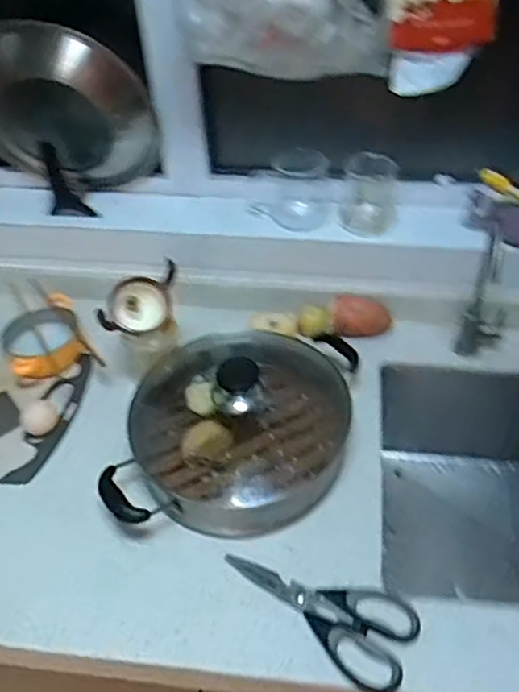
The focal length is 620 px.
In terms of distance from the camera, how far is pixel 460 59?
0.758 metres

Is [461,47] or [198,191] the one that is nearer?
[461,47]

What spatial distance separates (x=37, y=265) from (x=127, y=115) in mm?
284

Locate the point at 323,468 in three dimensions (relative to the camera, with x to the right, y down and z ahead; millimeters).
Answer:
(81, 150, 792)

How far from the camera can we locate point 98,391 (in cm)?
89.0

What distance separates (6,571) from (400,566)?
527 millimetres

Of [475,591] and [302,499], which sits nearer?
[302,499]

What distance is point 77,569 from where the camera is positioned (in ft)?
2.391

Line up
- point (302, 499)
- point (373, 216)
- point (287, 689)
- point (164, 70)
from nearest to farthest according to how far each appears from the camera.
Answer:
point (287, 689), point (302, 499), point (164, 70), point (373, 216)

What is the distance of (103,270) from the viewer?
1010mm

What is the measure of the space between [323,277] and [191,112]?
323mm

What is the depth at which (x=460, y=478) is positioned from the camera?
1.013 metres

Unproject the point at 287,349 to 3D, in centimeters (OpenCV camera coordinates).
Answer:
(3.8, 0.3, 84.3)

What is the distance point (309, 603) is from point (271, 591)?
0.138 feet

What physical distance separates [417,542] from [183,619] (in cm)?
41.7

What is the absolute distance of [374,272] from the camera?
37.27 inches

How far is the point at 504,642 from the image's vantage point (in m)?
0.647

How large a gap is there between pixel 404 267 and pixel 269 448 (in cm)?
34.7

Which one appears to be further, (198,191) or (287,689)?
(198,191)

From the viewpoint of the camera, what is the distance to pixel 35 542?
75.5cm

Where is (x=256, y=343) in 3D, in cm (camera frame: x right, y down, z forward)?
(-0.3, -0.5, 85.3)

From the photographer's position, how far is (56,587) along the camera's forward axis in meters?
0.714

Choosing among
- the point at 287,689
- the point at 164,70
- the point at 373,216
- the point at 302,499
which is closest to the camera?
the point at 287,689
